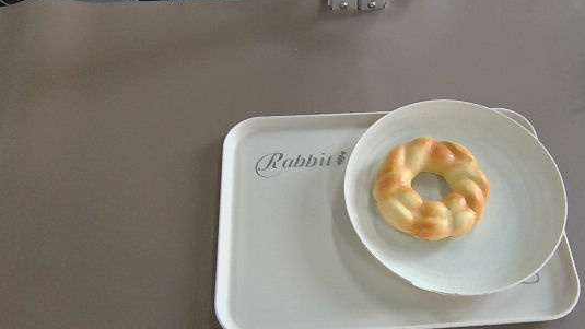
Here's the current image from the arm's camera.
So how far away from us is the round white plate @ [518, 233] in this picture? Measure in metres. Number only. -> 0.461
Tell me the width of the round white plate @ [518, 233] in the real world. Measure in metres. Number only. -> 0.198
